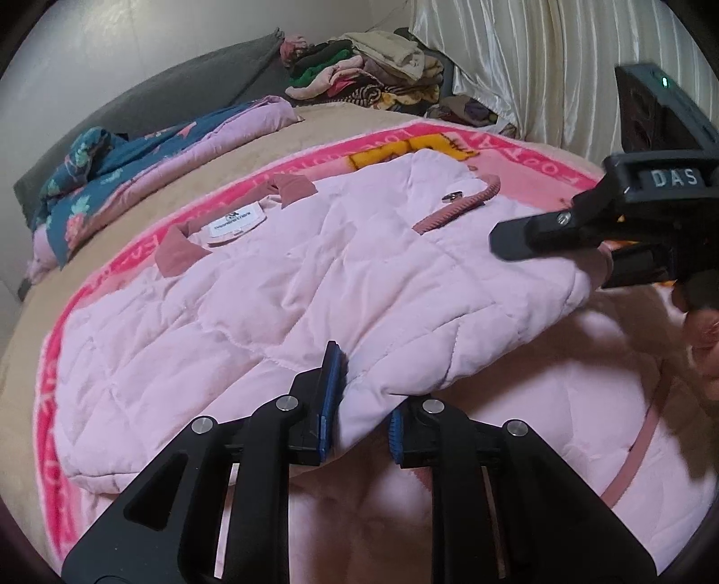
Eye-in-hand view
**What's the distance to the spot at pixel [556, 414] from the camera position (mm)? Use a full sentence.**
Along the camera's viewing axis, the spot at pixel [556, 414] is 110 millimeters out.

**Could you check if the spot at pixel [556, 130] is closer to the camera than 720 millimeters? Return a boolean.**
False

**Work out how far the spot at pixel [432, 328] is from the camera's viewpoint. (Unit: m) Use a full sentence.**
In this image, the depth of the spot at pixel [432, 328] is roughly 0.097 meters.

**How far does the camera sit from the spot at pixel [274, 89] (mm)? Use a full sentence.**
The distance between the lens and the spot at pixel [274, 89] is 1435 millimeters.

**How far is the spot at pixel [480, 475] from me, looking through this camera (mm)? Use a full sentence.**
Seen from the camera, the spot at pixel [480, 475] lies at a depth of 48 millimeters.

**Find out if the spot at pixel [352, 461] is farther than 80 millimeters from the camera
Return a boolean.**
True

